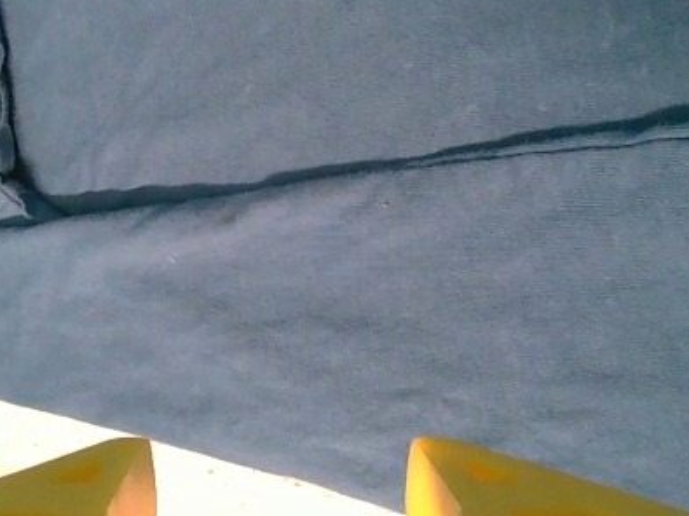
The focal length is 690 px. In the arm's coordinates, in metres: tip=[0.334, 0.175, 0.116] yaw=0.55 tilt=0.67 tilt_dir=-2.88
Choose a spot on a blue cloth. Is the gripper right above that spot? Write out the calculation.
Blue cloth: pixel (412, 103)
Where the gripper would land: (525, 260)
Error right in the picture ≈ -0.033 m
Error up in the picture ≈ 0.037 m
Picture right, in the arm's axes = (cos(yaw), sin(yaw)) = (cos(0.55), sin(0.55)) = (0.853, 0.523)
Picture up, in the arm's axes = (-sin(yaw), cos(yaw)) = (-0.523, 0.853)
Move = error right * picture right + error up * picture up = -0.033 * (0.853, 0.523) + 0.037 * (-0.523, 0.853) = (-0.048, 0.014) m
Goal = tip + move = (0.334, 0.175) + (-0.048, 0.014) = (0.286, 0.189) m
Length of the move = sqrt((-0.048)^2 + 0.014^2) = 0.050 m
Lined up (within 0.02 m)? 0.050 >= 0.02, so no
